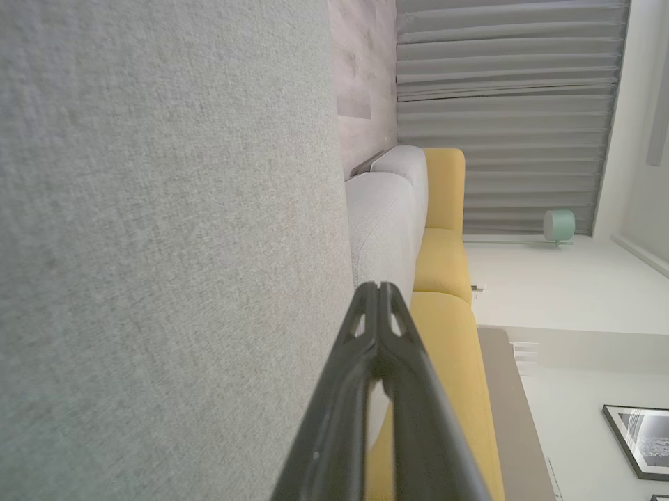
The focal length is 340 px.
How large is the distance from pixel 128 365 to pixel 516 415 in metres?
1.52

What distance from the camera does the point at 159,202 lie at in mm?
138

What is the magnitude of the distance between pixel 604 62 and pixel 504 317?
261.8 centimetres

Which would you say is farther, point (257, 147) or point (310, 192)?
point (310, 192)

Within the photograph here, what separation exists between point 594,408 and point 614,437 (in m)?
0.19

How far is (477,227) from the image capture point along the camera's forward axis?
3.55m

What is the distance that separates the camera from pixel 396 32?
320.1 cm

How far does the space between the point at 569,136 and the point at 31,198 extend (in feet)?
12.76

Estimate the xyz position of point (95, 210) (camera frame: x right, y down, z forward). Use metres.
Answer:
(-0.075, -0.013, 0.116)

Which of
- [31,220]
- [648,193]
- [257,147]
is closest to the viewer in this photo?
[31,220]

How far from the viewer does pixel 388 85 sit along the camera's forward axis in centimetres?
287.9

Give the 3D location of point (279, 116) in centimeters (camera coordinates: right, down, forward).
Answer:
(-3.4, -8.5, 22.5)

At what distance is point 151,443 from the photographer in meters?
0.13

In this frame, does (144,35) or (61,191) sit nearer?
(61,191)

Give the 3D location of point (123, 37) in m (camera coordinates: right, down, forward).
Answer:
(-0.071, -0.072, 0.124)

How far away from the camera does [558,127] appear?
9.959ft

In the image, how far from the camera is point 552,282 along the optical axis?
7.858ft

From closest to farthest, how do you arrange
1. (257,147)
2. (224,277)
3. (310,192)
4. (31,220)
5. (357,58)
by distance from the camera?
(31,220) < (224,277) < (257,147) < (310,192) < (357,58)

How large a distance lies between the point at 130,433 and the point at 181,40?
0.506 feet

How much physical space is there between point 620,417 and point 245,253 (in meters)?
2.10

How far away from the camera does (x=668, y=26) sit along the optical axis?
2.45 meters

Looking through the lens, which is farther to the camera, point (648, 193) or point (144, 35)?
point (648, 193)

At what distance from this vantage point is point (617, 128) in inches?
110.55
